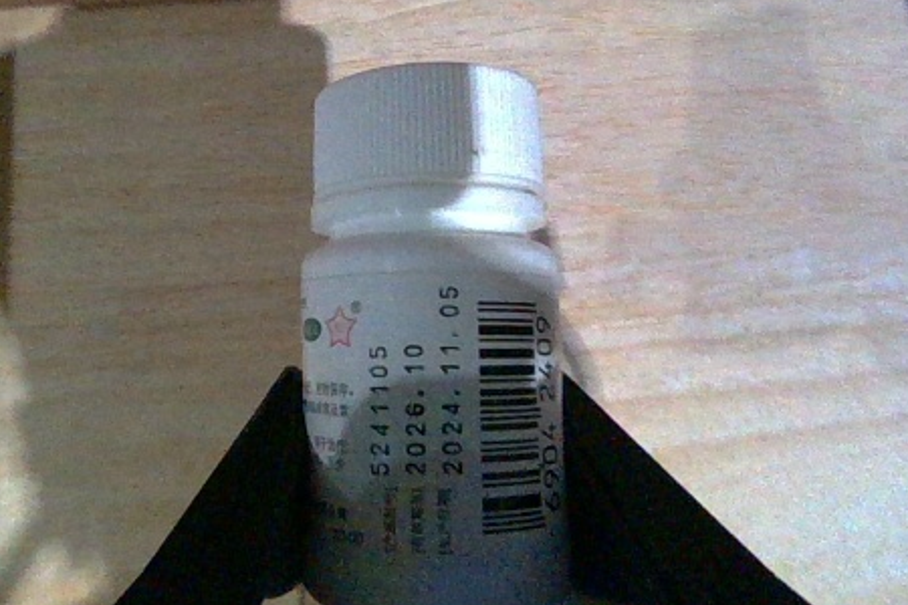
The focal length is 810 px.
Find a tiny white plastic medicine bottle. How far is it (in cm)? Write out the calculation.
Pixel: (430, 287)
Edges: (305, 347), (555, 344)
Size in pixels = √((555 - 305)² + (347 - 344)²) = 250 px
Physical size ≈ 2.7 cm
Depth = focal length · physical size / size in pixels = 810 · 2.7 / 250 = 8.7 cm
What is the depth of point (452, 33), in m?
0.221
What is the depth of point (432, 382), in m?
0.080
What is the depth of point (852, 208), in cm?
21.1
